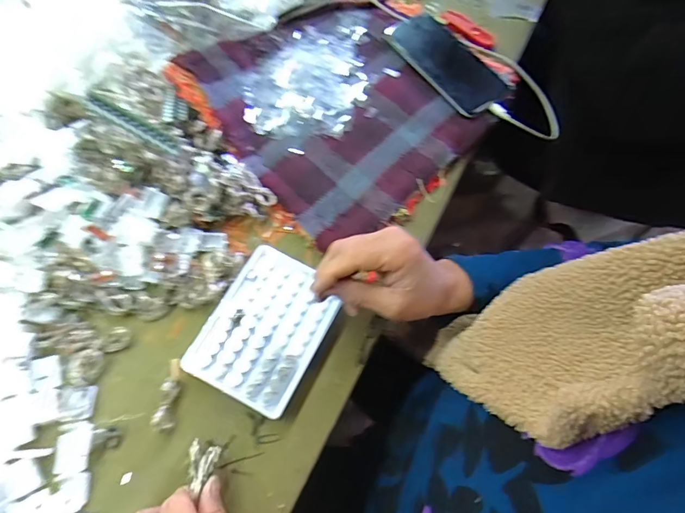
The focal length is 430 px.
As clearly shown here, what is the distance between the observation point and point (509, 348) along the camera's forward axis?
310 millimetres

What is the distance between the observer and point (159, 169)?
16.41 inches

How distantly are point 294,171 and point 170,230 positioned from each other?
13.9 centimetres

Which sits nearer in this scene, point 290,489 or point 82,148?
point 290,489

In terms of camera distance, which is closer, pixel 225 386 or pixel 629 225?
pixel 225 386

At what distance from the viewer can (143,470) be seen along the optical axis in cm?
34.4

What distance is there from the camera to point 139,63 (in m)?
0.479

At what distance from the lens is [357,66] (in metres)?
0.519

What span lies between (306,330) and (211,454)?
122 mm

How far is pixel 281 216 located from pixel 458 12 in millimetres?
402

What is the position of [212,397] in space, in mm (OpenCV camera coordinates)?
(-113, 123, 371)

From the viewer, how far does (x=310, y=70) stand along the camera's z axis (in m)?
0.500

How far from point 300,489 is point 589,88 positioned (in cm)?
60.0

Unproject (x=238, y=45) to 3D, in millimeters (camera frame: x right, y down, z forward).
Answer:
(-122, -249, 505)

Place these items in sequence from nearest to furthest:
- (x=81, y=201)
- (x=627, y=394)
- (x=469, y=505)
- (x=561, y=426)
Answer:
1. (x=627, y=394)
2. (x=561, y=426)
3. (x=469, y=505)
4. (x=81, y=201)

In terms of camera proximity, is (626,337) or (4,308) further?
(4,308)

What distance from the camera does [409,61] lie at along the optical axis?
0.528 metres

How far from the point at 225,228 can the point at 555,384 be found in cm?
32.5

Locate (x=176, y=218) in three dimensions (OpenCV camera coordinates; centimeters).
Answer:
(-16.0, -3.7, 41.3)

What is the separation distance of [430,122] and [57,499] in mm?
490

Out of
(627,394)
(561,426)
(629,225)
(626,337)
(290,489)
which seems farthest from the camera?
(629,225)

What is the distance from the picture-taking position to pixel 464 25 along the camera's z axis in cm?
57.7

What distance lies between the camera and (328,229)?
0.425m
